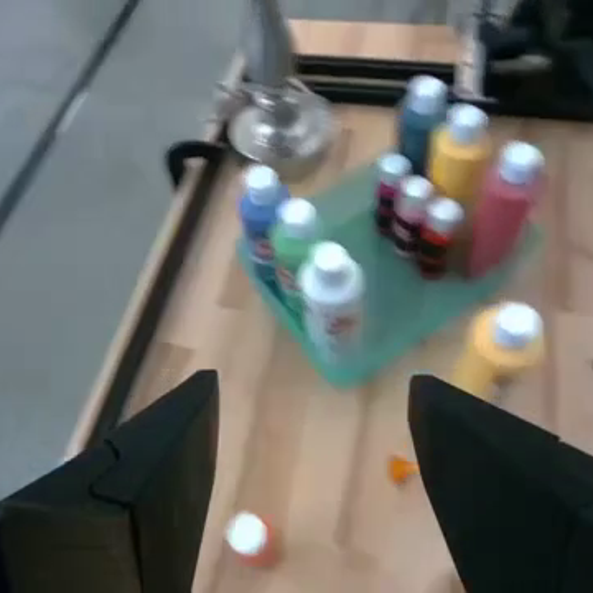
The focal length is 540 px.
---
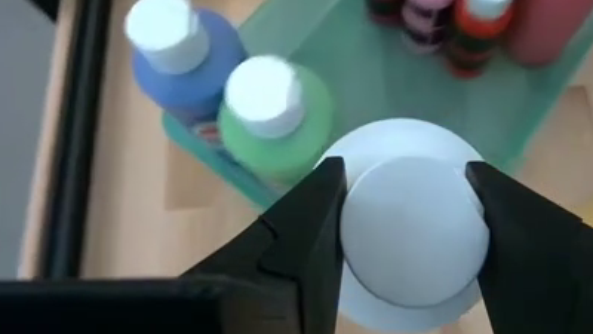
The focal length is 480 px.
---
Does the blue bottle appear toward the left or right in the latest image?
left

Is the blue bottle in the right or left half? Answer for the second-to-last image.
right

